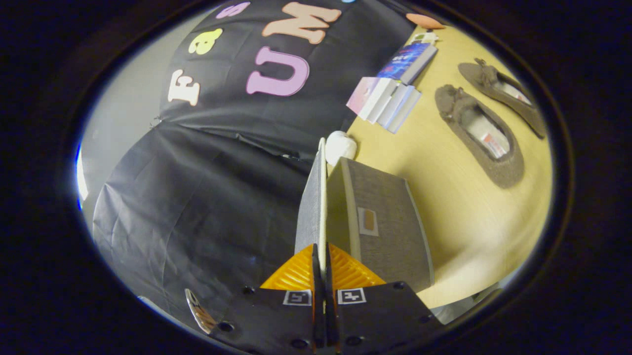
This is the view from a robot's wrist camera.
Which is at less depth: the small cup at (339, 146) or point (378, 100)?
Point (378, 100).

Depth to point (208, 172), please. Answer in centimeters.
62.2 centimeters.

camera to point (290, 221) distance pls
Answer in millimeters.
662 millimeters.

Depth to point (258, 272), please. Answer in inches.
18.4 inches.

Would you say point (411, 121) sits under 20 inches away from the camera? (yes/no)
Yes.

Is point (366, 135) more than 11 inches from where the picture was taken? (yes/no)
Yes.

